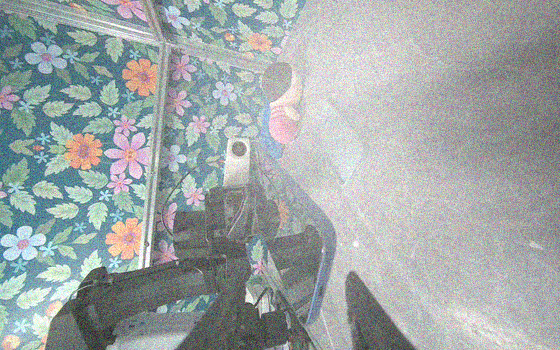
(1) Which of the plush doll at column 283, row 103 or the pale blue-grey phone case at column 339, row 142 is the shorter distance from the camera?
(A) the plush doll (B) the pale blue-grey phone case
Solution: (B)
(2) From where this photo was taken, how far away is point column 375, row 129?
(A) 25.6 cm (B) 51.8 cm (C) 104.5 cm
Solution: (A)
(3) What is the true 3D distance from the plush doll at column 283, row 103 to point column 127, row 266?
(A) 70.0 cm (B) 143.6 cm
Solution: (A)
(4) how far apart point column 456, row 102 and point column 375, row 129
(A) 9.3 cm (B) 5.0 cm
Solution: (A)
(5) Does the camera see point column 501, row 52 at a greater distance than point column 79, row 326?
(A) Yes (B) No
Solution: (B)
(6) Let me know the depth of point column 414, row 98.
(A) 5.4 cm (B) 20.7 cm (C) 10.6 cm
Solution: (B)
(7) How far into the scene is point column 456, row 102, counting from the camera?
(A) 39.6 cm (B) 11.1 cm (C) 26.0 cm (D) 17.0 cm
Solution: (D)
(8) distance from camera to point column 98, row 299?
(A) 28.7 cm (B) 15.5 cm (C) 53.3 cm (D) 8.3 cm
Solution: (A)
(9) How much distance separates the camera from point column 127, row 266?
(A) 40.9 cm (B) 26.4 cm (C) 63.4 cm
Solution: (C)
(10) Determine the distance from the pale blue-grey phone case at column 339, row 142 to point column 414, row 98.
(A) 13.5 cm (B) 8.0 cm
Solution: (A)
